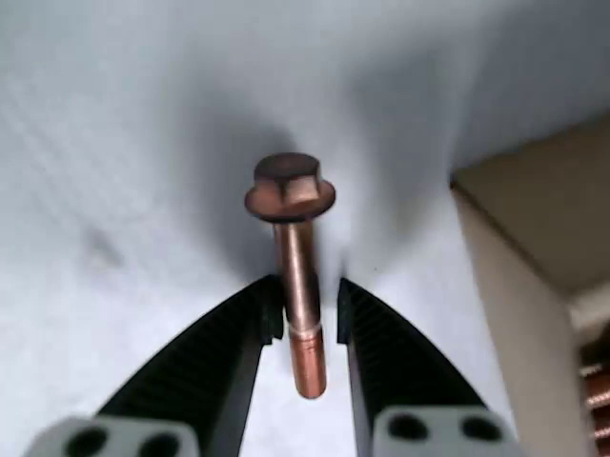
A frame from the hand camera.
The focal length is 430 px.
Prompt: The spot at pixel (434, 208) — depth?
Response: 13.9 cm

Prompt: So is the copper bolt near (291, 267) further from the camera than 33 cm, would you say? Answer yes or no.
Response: No

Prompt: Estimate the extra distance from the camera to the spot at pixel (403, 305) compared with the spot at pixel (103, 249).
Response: 2.1 cm

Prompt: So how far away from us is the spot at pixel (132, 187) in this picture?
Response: 12.7 cm

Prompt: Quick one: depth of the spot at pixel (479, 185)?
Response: 12.3 cm

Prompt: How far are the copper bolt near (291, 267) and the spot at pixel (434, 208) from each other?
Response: 5.0 cm

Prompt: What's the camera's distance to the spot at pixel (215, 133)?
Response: 12.2 cm

